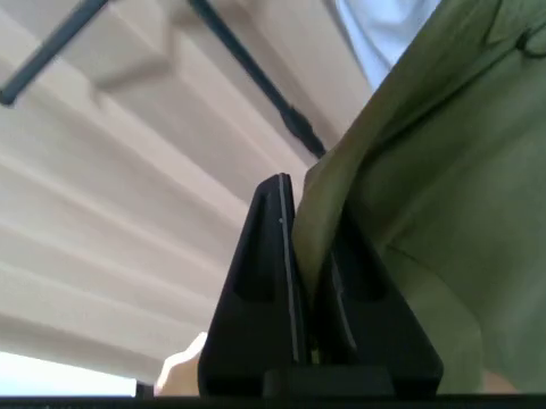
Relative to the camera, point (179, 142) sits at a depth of 72.4 cm.
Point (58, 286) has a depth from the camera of 98.8 cm.
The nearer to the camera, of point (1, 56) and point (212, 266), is point (1, 56).
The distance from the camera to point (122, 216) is 83.5 cm.
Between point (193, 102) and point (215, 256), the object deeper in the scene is point (215, 256).
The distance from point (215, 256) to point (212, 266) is 5.3 cm.
